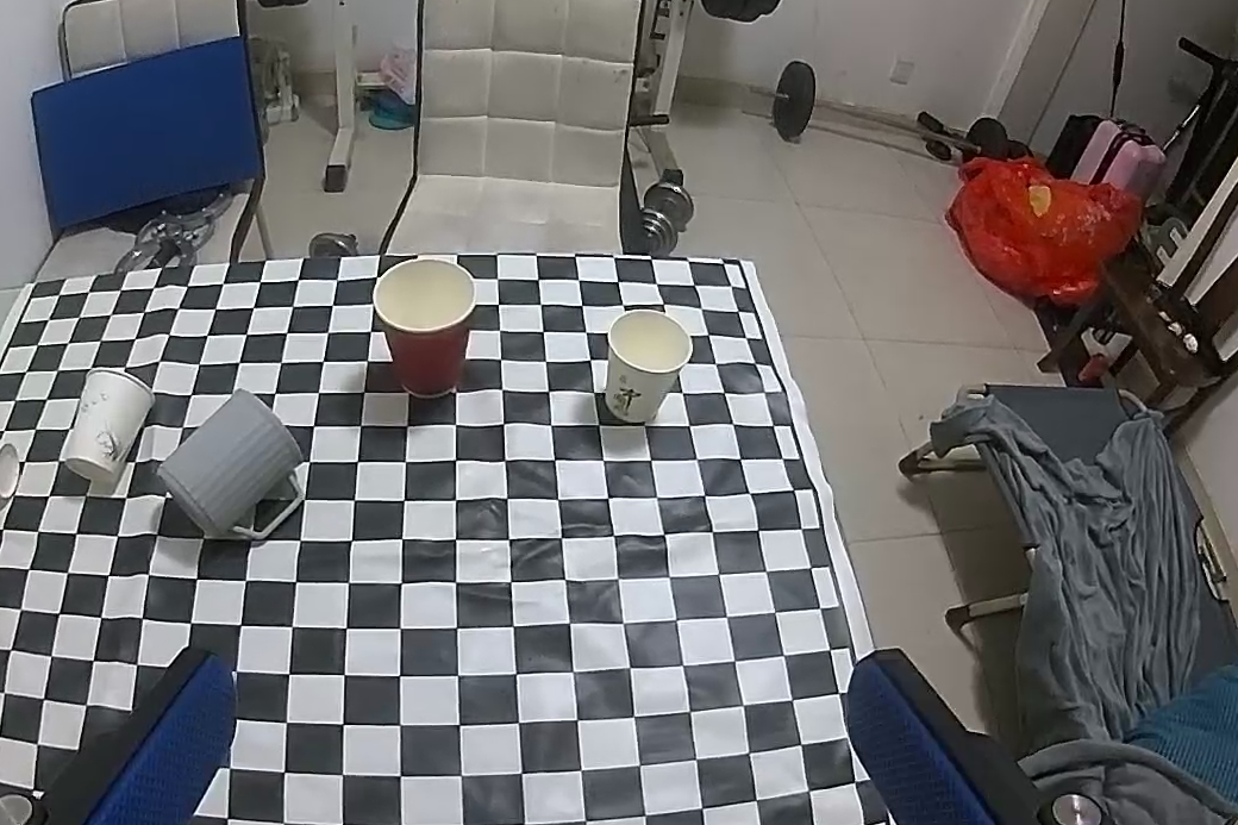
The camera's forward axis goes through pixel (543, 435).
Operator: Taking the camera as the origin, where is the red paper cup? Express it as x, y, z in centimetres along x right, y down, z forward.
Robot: (-10.1, -12.7, 62.6)
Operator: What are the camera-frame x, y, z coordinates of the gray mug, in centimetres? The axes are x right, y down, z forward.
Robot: (-24.5, 1.2, 56.4)
